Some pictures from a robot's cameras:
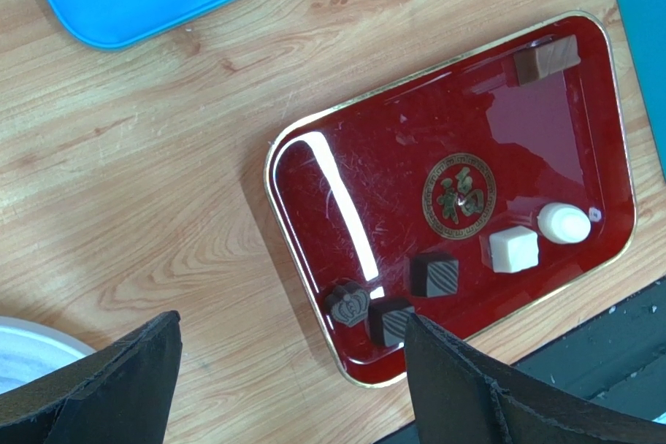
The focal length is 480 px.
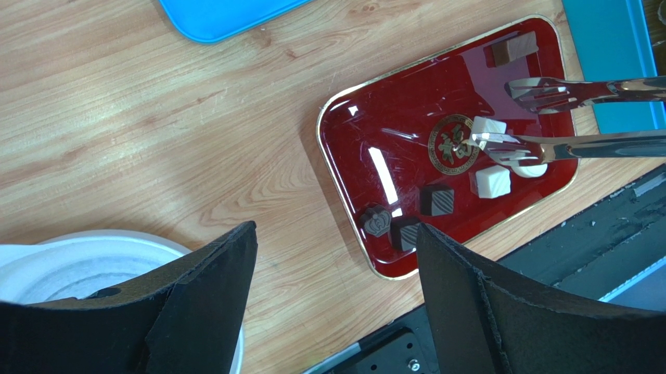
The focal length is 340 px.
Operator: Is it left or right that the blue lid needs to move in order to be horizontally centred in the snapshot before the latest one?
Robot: right
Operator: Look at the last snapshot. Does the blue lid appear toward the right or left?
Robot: left
